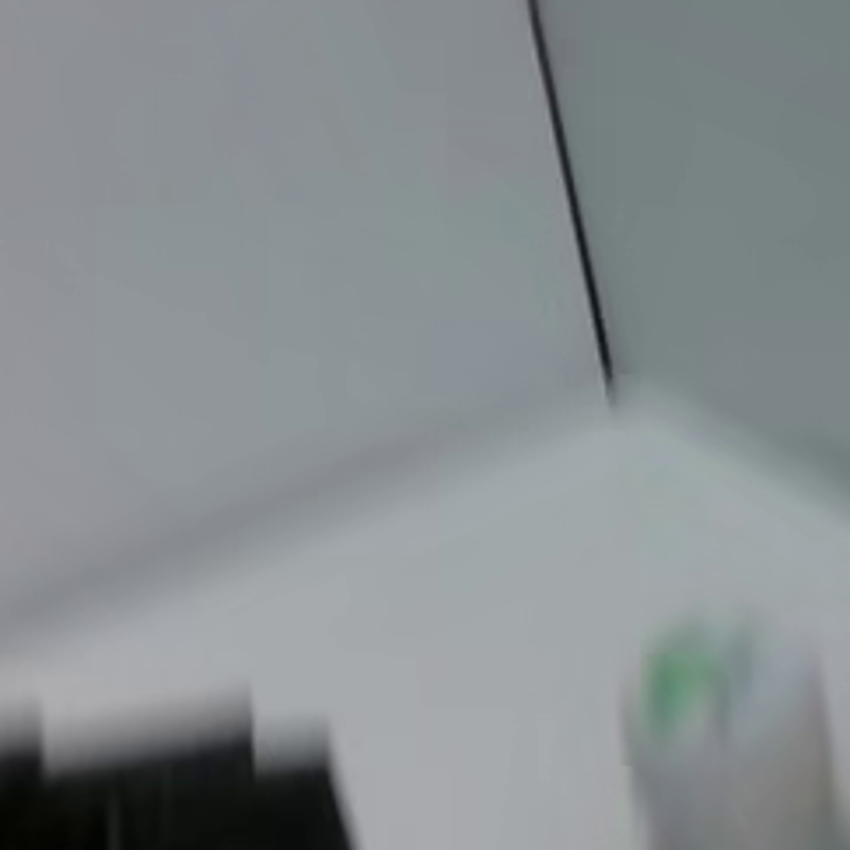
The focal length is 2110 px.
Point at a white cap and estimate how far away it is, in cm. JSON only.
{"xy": [729, 746], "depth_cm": 32.8}
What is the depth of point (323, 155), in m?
0.88
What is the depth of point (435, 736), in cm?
67.9
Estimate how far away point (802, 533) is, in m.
0.76
